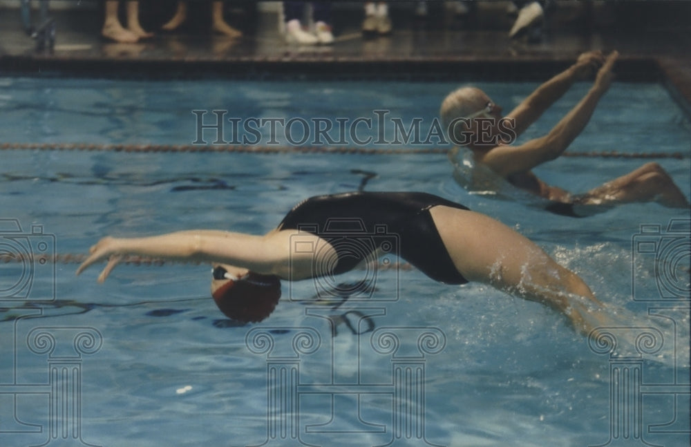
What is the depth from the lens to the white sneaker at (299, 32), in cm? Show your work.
Edge pixels: (285, 37), (317, 38)
Actual span across the view ≈ 30.5 cm
Span in the image = sqrt((317 - 285)^2 + (38 - 37)^2) = 32 px
Focal length ≈ 1840 px
Distance from the camera = focal length * actual span / span in the image = 1840 * 30.5 / 32 = 1753.8 cm
